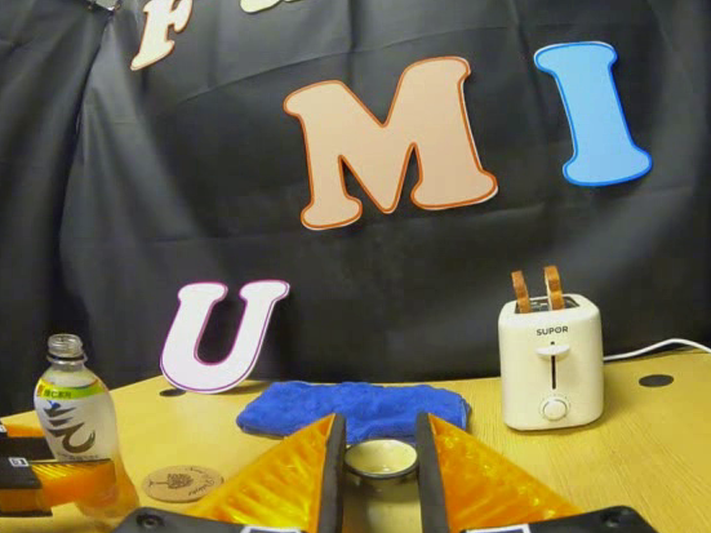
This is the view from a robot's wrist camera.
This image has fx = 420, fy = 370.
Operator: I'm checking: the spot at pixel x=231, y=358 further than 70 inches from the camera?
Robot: nope
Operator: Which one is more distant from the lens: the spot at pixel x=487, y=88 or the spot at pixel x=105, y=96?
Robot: the spot at pixel x=105, y=96
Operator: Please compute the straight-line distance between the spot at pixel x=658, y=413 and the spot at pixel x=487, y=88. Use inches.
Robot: 26.8 inches
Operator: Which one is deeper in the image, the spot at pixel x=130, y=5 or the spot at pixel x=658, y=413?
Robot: the spot at pixel x=130, y=5
